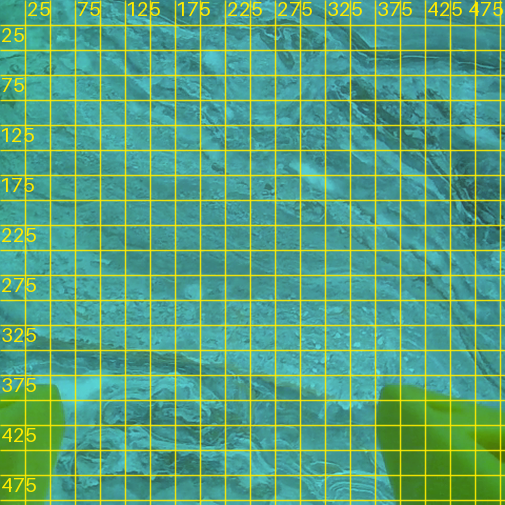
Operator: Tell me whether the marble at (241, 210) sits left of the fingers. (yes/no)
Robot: No.
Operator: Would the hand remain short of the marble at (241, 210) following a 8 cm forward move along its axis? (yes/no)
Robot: Yes.
